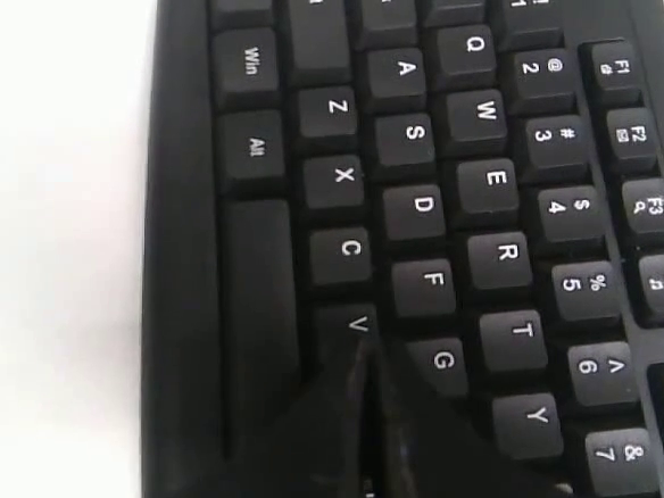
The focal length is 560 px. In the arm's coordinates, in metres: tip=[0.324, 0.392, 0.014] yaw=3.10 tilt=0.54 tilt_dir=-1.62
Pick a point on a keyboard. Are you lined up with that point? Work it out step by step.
Keyboard: pixel (469, 181)
Spot straight below the gripper: (369, 404)
Offset right in the picture ≈ 0.025 m
Offset up in the picture ≈ 0.054 m
Picture right, in the arm's axes = (cos(yaw), sin(yaw)) = (cos(3.10), sin(3.10)) = (-0.999, 0.042)
Picture up, in the arm's axes = (-sin(yaw), cos(yaw)) = (-0.042, -0.999)
Move = offset right * picture right + offset up * picture up = 0.025 * (-0.999, 0.042) + 0.054 * (-0.042, -0.999) = (-0.027, -0.053) m
Goal = tip + move = (0.324, 0.392) + (-0.027, -0.053) = (0.297, 0.339) m
Length of the move = sqrt((-0.027)^2 + (-0.053)^2) = 0.059 m
Lined up (within 0.02 m)? 0.059 >= 0.02, so no
